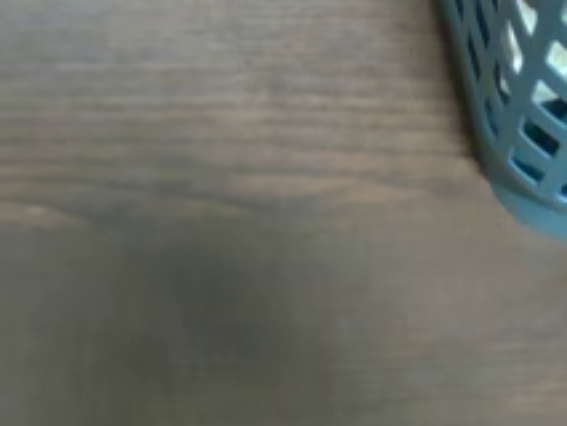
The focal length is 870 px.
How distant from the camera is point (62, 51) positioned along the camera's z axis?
44.7cm

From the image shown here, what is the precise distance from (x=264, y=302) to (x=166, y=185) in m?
0.08

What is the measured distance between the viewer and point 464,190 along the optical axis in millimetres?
420

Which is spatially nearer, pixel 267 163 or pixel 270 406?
pixel 270 406

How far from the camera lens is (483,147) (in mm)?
418

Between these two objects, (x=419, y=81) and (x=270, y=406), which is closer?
(x=270, y=406)

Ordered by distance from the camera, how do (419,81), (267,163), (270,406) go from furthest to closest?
1. (419,81)
2. (267,163)
3. (270,406)

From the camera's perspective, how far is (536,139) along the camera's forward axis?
1.190 feet

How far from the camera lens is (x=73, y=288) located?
38.1 cm

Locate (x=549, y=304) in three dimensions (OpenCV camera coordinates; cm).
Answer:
(11.9, 4.2, 39.2)

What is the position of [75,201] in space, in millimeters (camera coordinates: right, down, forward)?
(-98, -5, 404)

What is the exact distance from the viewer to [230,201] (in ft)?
1.34

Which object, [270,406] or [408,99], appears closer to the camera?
[270,406]

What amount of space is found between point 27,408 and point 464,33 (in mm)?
255

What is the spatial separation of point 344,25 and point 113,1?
12.3cm

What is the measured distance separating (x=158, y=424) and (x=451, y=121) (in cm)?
20.9

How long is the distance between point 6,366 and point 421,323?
182 mm

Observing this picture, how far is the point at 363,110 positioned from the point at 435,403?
0.503 ft

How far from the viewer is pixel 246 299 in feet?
1.26

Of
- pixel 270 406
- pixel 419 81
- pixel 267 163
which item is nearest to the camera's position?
pixel 270 406

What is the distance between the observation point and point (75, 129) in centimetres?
42.4

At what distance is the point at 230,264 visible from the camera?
15.43 inches

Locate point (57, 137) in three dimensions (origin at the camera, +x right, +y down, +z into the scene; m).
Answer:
(-0.110, -0.036, 0.420)
